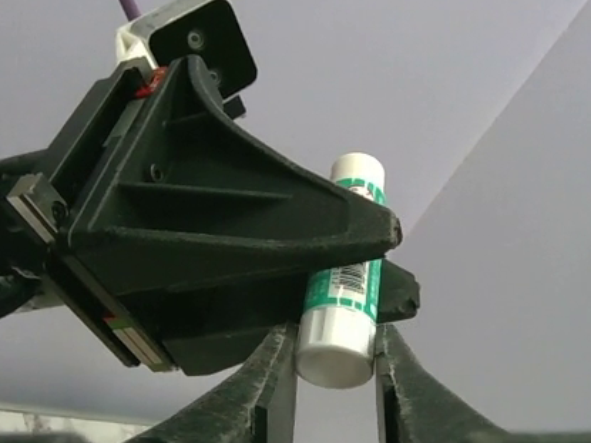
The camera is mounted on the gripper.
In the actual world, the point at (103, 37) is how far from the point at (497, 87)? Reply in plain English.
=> Close to 50.9 cm.
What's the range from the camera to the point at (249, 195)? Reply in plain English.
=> I'd estimate 15.9 cm.
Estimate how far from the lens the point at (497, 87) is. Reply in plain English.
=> The point at (497, 87) sits about 77.3 cm away.
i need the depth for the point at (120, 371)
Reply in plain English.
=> I'd estimate 80.0 cm.
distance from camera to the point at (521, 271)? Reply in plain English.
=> Estimated at 69.2 cm.
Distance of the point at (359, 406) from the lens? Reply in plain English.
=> Close to 83.7 cm.
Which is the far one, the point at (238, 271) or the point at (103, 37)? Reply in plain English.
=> It would be the point at (103, 37).
